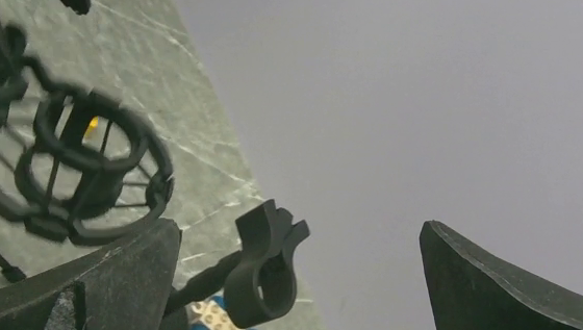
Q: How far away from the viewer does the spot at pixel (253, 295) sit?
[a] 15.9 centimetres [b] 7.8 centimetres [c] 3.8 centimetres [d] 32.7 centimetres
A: [d]
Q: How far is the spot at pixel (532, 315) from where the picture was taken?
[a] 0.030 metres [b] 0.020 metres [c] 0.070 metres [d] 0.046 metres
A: [c]
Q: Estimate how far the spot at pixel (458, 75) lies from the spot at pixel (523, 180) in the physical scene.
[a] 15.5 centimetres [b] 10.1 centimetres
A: [a]
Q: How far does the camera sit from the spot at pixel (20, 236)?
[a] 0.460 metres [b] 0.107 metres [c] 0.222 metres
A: [a]
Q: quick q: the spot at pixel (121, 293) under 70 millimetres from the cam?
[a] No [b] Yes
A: [a]
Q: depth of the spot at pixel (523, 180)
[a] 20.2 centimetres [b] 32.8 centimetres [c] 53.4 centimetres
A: [c]
